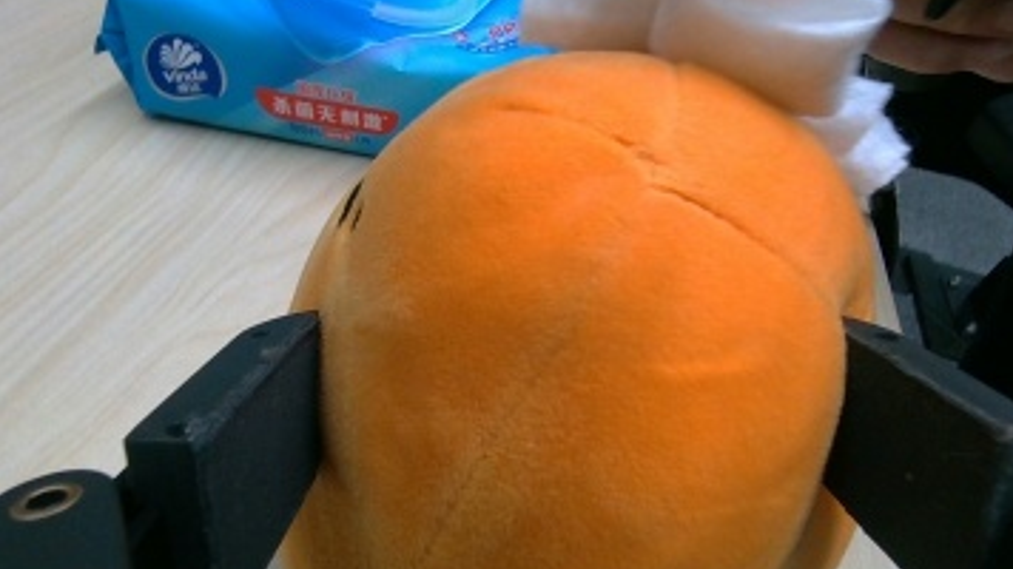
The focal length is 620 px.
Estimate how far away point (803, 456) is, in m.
0.072
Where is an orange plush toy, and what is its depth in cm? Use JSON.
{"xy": [573, 359], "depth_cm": 6.6}
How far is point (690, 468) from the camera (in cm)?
6.5
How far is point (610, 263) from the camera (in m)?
0.067
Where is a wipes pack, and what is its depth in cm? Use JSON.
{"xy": [314, 49], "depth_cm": 24.5}
